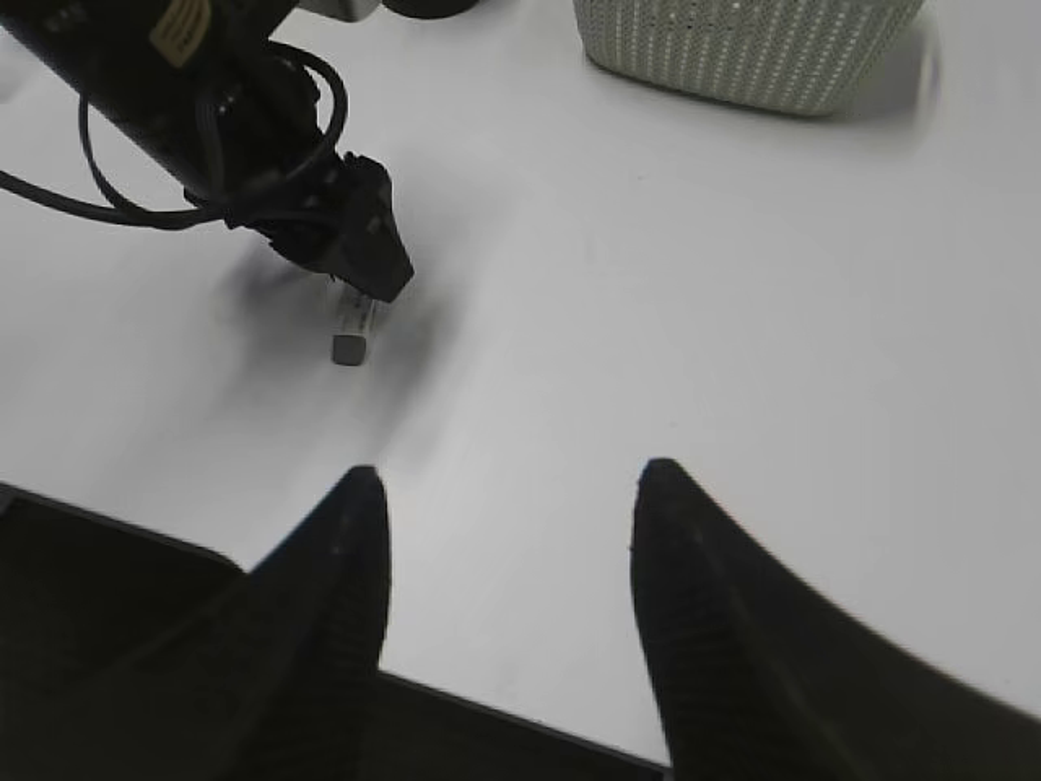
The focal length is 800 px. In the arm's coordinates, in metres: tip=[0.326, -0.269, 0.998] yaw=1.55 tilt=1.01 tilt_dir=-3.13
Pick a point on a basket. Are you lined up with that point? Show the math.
Basket: pixel (778, 56)
Going straight down, the gripper lands at: (535, 740)
Gap right in the image ~ 0.138 m
Gap up in the image ~ 0.323 m
Image right, in the arm's axes = (cos(yaw), sin(yaw)) = (cos(1.55), sin(1.55)) = (0.021, 1.000)
Image up, in the arm's axes = (-sin(yaw), cos(yaw)) = (-1.000, 0.021)
Move = gap right * image right + gap up * image up = 0.138 * (0.021, 1.000) + 0.323 * (-1.000, 0.021) = (-0.320, 0.145) m
New position = tip + move = (0.326, -0.269) + (-0.320, 0.145) = (0.006, -0.124) m
Distance to move = sqrt((-0.320)**2 + 0.145**2) = 0.351 m
Lined up (within 0.02 m)? 0.351 >= 0.02, so no
